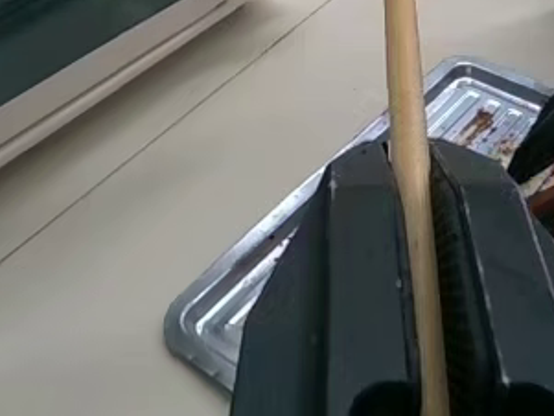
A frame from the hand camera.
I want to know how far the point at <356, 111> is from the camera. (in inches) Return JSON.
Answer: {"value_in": 15.3}
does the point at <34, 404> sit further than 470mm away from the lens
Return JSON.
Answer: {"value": false}
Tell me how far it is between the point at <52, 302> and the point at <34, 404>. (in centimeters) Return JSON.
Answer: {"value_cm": 4.6}
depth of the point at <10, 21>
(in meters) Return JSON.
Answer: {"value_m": 0.320}
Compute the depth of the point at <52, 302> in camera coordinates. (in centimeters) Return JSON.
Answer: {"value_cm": 31.2}
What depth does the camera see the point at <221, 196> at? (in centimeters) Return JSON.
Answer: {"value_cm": 34.8}
